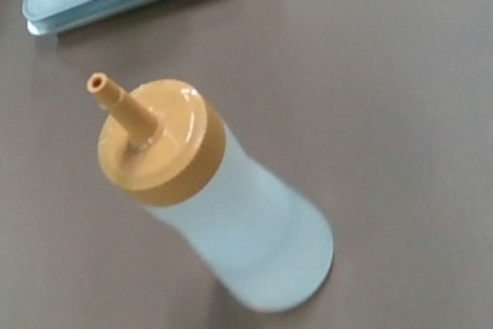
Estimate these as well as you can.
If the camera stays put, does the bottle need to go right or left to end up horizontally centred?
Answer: right
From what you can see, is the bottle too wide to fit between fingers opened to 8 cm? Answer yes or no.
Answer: No
